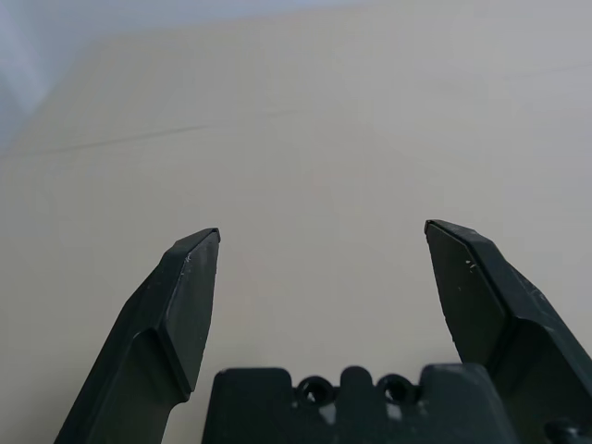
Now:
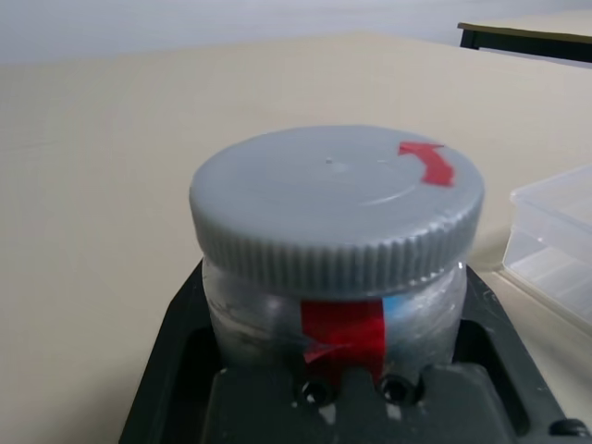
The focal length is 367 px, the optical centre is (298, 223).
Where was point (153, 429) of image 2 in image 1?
on the gripper
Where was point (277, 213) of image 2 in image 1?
out of view
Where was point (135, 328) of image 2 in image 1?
hidden
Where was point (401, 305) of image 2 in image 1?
out of view
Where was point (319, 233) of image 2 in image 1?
out of view
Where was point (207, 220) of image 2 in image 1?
moved
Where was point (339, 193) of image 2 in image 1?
out of view
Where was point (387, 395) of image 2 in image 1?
on the gripper
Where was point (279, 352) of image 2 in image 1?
moved
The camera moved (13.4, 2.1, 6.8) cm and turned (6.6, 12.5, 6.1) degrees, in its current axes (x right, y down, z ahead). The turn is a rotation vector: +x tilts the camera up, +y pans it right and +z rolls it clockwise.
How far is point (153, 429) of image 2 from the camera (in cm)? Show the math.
In image 1: it moves with the camera, so can't triangulate
Estimated depth ≈ 6.2 cm
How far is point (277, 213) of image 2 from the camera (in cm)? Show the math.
In image 1: out of view, so can't triangulate
Estimated depth ≈ 6.7 cm
